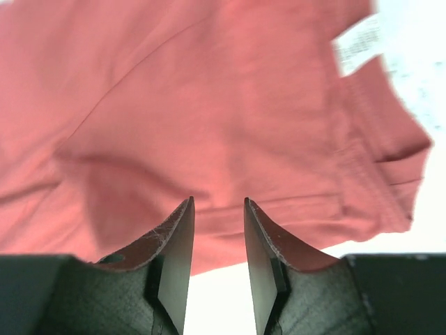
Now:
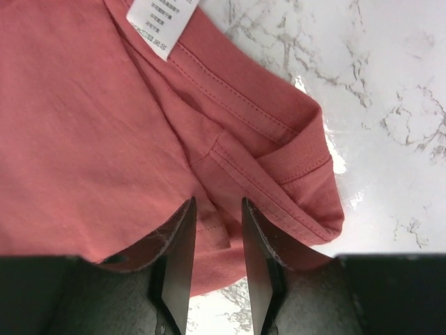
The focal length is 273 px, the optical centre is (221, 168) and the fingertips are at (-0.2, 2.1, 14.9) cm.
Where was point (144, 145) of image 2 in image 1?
[302, 129]
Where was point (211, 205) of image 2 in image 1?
[336, 187]
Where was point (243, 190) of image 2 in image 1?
[362, 182]
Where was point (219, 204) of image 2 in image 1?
[342, 187]
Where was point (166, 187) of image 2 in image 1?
[308, 165]
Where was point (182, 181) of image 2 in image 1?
[321, 163]
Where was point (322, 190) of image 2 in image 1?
[409, 196]
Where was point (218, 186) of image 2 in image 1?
[345, 175]
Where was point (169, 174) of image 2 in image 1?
[313, 155]
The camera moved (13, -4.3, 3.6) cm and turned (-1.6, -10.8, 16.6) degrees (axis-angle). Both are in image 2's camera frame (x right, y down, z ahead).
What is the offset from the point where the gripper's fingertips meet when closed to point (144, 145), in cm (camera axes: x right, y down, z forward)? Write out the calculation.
In image 1: (302, 129)
Lens distortion: small
Corrected for the turn = (302, 129) rotated by (1.6, 10.8, -16.6) degrees = (345, 87)
Parallax in x = 345 - 144 = 201 px
Pixels from centre = 345 - 221 = 124 px
Depth = (focal length × move right - pixels from centre × move ahead) / parallax = (273 × 13 - 124 × 3.6) / 201 = (3549 - 446.4) / 201 = 3102.6 / 201 = 15.4 cm
Right of the camera = (x - centre x) × depth / focal length = (144 - 221) × 15.4 / 273 = -4.3 cm
Down from the camera = (y - centre y) × depth / focal length = (145 - 168) × 15.4 / 273 = -1.3 cm
From the fingertips = (right, down, depth) - fingertips = (-4.3, -1.3, 15.4) - (-0.2, 2.1, 14.9) = (-4.1, -3.4, 0.5) cm
Between the fingers? no
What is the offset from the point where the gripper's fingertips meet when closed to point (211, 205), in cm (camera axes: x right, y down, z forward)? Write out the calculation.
In image 1: (336, 187)
Lens distortion: small
Corrected for the turn = (336, 187) rotated by (1.6, 10.8, -16.6) degrees = (402, 136)
Parallax in x = 402 - 211 = 191 px
Pixels from centre = 402 - 221 = 181 px
Depth = (focal length × move right - pixels from centre × move ahead) / parallax = (273 × 13 - 181 × 3.6) / 191 = (3549 - 651.6) / 191 = 2897.4 / 191 = 15.2 cm
Right of the camera = (x - centre x) × depth / focal length = (211 - 221) × 15.2 / 273 = -0.6 cm
Down from the camera = (y - centre y) × depth / focal length = (205 - 168) × 15.2 / 273 = 2.1 cm
From the fingertips = (right, down, depth) - fingertips = (-0.6, 2.1, 15.2) - (-0.2, 2.1, 14.9) = (-0.4, 0.0, 0.3) cm
Between the fingers? yes
